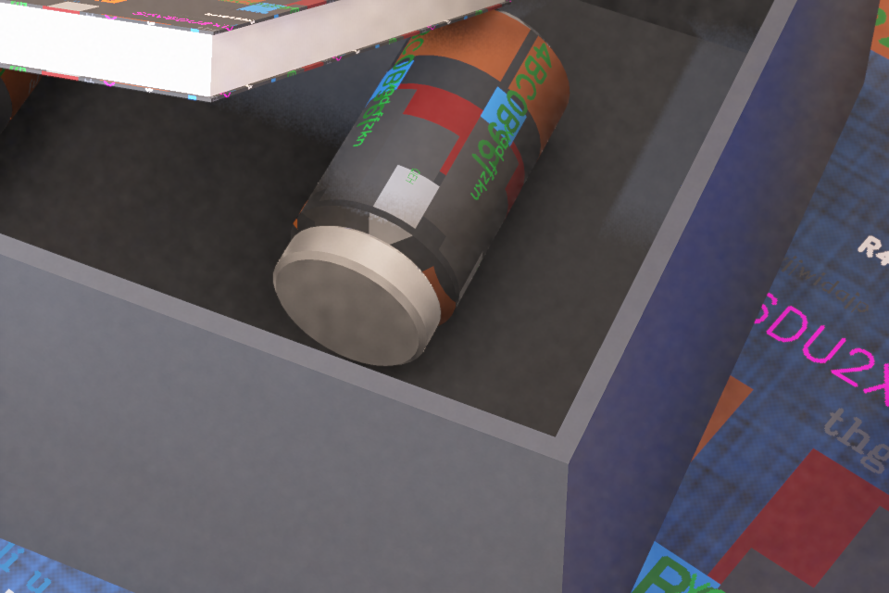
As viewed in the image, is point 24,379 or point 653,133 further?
point 653,133

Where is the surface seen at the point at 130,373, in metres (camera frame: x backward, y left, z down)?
(-0.637, 0.086, 0.021)

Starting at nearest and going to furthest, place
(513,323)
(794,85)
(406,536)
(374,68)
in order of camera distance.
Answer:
(406,536) < (794,85) < (513,323) < (374,68)

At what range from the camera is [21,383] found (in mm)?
670

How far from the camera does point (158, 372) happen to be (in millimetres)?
630

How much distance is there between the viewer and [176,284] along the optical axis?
0.819 meters

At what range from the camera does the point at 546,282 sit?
2.680 feet

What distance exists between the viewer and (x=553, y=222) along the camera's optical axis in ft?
2.731

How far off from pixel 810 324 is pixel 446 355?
0.126 meters

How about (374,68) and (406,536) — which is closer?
(406,536)

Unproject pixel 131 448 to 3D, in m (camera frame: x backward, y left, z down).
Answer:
(-0.672, 0.090, 0.044)

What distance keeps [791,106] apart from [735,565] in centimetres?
14.9

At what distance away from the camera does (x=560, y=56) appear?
879mm

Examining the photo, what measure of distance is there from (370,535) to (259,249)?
20.1 centimetres

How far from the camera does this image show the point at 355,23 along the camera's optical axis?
0.711m

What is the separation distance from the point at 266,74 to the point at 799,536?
0.778 ft

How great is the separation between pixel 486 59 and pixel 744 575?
195 millimetres

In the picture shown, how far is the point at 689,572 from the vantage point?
75.1 cm

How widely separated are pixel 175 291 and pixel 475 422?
0.843ft

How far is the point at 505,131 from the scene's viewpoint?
0.792 m

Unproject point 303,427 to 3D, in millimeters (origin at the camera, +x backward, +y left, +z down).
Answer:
(-619, 37, 35)

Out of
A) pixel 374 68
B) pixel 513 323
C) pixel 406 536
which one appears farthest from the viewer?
pixel 374 68
